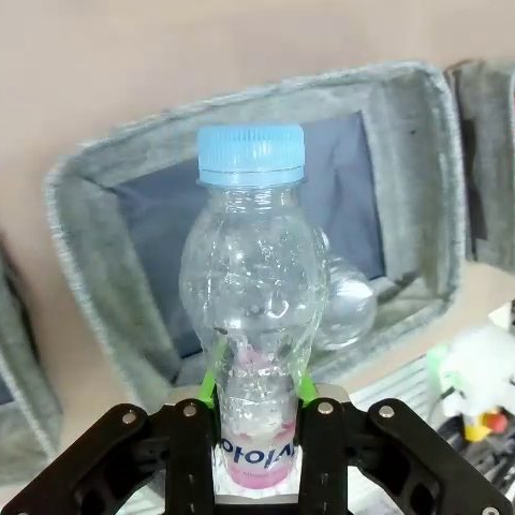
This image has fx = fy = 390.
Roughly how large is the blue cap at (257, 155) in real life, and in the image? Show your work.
True size ≈ 2.8 cm
Edges: (199, 156), (304, 155)
Size in the image = √((304 − 199)² + (156 − 155)²) = 105 px
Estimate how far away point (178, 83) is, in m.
0.27
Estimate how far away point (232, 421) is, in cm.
11.2
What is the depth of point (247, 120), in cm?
27.9
